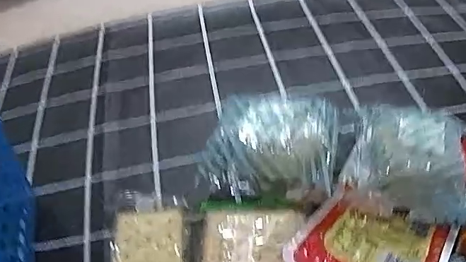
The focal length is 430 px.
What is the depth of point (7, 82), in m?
0.352
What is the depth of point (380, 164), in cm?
27.2
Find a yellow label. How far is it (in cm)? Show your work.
Pixel: (389, 251)
Opposite edges: (327, 230), (424, 261)
Span in pixels = sqrt((424 - 327)^2 + (261 - 230)^2) = 102 px
True span ≈ 5.9 cm
Distance from the camera = focal length * true span / span in pixels = 430 * 5.9 / 102 = 24.9 cm
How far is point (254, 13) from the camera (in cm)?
41.1
